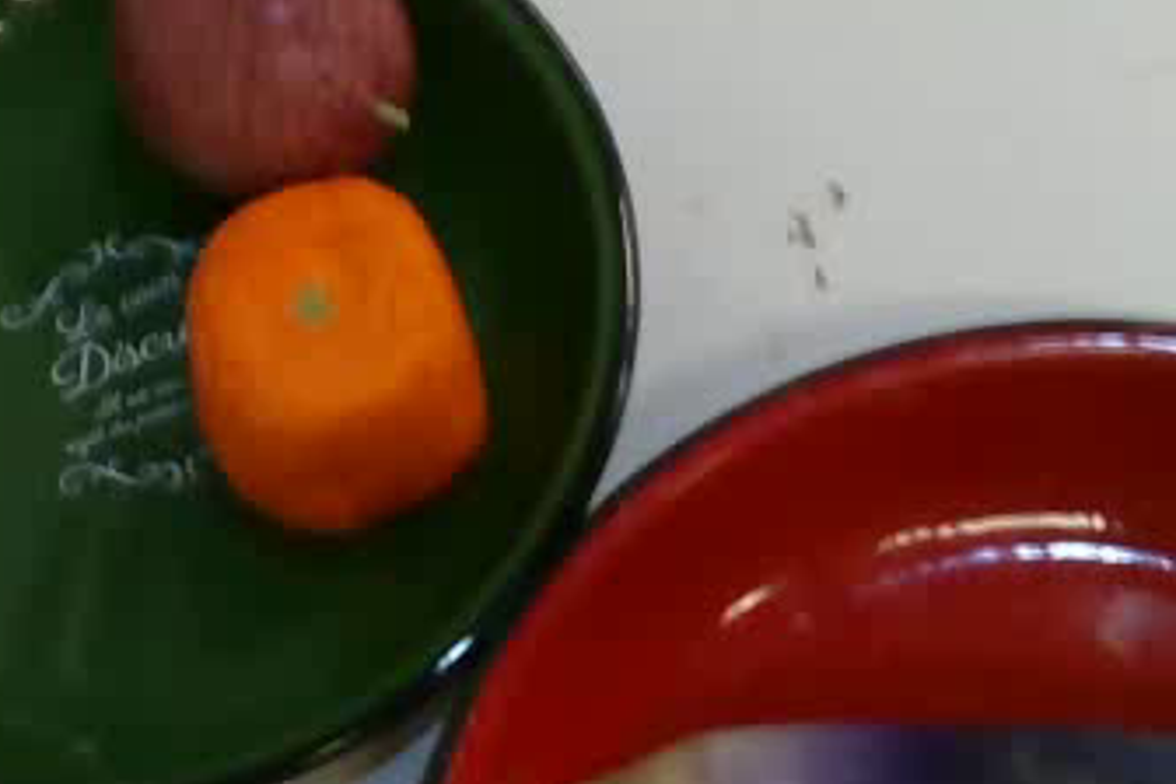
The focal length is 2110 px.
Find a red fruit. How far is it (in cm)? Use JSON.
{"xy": [264, 43], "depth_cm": 42.8}
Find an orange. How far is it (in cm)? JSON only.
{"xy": [334, 351], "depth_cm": 40.7}
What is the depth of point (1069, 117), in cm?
45.3
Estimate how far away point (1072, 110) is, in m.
0.454
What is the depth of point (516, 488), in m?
0.428
